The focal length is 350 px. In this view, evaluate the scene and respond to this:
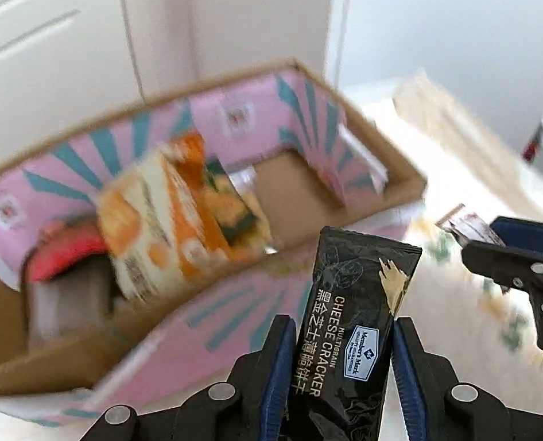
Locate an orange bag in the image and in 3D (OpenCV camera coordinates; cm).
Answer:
(161, 225), at (-6.4, 0.2, 19.7)

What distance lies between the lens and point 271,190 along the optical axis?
12.52 inches

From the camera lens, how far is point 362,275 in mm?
121

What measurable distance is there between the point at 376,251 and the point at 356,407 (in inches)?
2.20

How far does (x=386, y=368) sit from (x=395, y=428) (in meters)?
0.132

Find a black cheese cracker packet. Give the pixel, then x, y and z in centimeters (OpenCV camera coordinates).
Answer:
(350, 340), at (2.5, 4.0, 11.1)

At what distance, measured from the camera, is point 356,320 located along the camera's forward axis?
0.373 feet

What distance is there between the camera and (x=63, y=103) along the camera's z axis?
95.2cm

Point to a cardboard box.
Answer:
(161, 345)

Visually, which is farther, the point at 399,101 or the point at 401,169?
the point at 399,101

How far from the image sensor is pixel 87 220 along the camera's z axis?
25.1 centimetres

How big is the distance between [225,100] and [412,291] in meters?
0.216

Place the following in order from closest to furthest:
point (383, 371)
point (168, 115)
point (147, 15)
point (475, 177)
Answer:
1. point (383, 371)
2. point (168, 115)
3. point (475, 177)
4. point (147, 15)

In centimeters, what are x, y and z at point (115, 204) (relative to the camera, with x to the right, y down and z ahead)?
(-10.4, -1.1, 21.7)

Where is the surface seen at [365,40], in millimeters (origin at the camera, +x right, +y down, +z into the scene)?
(99, -209, 358)

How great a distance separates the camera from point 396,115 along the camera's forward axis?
39.3 cm

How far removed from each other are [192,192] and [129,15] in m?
0.948

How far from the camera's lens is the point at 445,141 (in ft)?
1.141

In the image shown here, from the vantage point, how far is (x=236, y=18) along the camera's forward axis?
581mm

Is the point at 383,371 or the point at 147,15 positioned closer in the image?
the point at 383,371
